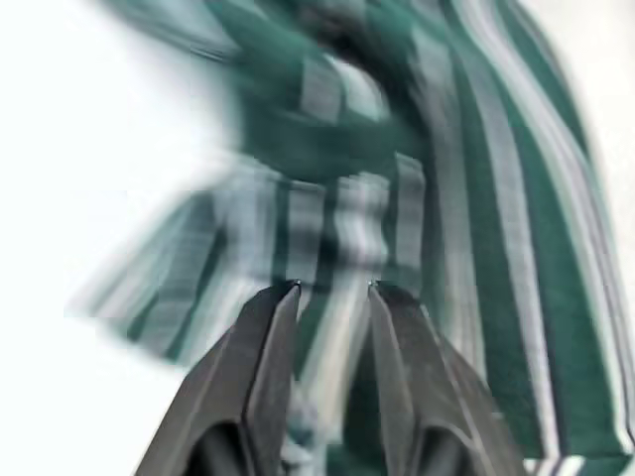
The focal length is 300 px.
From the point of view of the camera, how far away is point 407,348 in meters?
0.065

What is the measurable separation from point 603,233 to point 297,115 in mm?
149

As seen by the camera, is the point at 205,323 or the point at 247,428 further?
the point at 205,323

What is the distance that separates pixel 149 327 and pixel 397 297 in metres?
0.086

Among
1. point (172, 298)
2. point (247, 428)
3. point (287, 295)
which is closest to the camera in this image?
point (247, 428)

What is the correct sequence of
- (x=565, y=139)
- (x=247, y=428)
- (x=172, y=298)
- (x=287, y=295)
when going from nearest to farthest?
(x=247, y=428), (x=287, y=295), (x=172, y=298), (x=565, y=139)

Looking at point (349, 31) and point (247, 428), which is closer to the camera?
point (247, 428)

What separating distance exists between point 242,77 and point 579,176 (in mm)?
163

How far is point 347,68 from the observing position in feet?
0.457

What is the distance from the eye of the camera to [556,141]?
0.474 feet

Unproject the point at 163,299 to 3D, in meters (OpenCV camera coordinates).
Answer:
(-0.057, 0.016, 0.109)

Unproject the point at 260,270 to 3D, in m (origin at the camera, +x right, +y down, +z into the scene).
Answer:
(-0.024, 0.005, 0.115)

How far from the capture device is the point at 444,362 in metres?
0.063

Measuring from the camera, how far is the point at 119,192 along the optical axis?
0.116 metres

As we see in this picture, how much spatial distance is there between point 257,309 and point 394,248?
2.77 inches

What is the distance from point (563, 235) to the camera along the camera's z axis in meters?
0.135

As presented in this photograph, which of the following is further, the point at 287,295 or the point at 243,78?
the point at 243,78

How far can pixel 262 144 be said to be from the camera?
0.412 feet

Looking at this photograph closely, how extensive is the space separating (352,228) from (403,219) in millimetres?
24

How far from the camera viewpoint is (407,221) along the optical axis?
128 mm

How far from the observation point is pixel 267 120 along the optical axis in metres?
0.129

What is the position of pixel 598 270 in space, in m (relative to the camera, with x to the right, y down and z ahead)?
(0.121, 0.006, 0.131)
